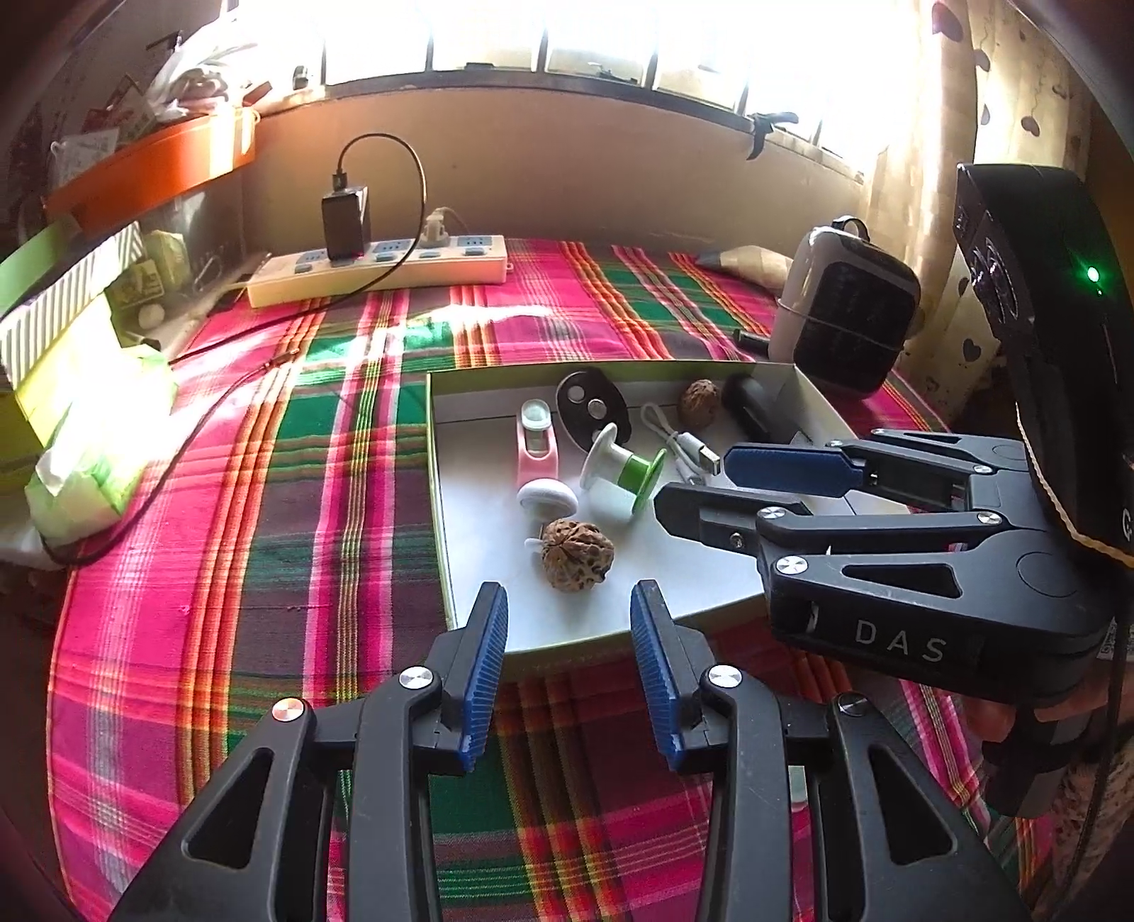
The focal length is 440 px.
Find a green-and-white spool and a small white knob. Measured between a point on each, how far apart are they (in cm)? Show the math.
Green-and-white spool: pixel (624, 476), depth ≈ 19.5 cm
Small white knob: pixel (546, 497), depth ≈ 17.8 cm
Offset in the image plane ≈ 3.5 cm
Depth offset = 19.5 - 17.8 = 1.7 cm
Total distance = sqrt(offset in the image plane^2 + depth offset^2) = sqrt(3.5^2 + 1.7^2) = 3.9 cm
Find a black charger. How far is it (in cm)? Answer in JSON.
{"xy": [346, 225], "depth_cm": 30.1}
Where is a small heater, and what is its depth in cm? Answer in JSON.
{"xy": [843, 313], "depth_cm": 25.9}
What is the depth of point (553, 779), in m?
0.127
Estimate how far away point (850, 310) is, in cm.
25.5
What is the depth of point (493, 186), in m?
0.449
